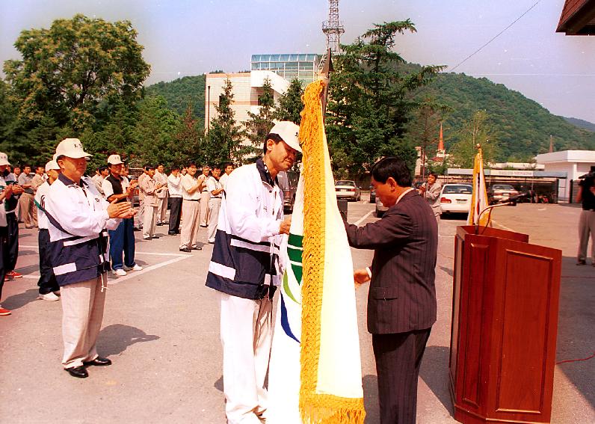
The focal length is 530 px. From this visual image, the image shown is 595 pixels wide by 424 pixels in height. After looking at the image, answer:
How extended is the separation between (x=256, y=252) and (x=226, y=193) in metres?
0.47

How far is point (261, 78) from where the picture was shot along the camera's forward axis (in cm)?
5112

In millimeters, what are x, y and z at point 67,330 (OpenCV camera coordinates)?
(-2002, 1035, 4594)

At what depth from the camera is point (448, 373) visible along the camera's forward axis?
4902mm

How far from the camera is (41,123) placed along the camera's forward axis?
130ft

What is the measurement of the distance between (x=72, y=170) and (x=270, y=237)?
2.14 meters

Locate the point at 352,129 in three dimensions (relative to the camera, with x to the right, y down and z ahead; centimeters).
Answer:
(495, -741, 4753)

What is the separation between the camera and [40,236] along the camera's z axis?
26.0 feet

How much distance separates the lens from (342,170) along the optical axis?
48906mm

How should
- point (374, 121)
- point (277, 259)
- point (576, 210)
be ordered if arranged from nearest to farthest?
point (277, 259) < point (576, 210) < point (374, 121)

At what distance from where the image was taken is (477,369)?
378 centimetres

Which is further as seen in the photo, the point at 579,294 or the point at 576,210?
the point at 576,210

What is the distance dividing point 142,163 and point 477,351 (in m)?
39.9

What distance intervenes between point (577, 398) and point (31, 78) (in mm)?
40363

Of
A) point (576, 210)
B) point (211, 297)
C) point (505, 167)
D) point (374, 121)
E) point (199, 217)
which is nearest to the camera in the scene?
point (211, 297)

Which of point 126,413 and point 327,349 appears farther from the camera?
point 126,413

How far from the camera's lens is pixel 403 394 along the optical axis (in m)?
3.29

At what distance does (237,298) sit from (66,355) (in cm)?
197

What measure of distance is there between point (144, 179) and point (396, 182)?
41.1 feet

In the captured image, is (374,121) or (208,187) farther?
(374,121)

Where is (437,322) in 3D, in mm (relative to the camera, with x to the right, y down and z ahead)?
(1783, 1407, 6711)

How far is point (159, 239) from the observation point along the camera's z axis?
14.2 m

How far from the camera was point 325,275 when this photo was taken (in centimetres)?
289
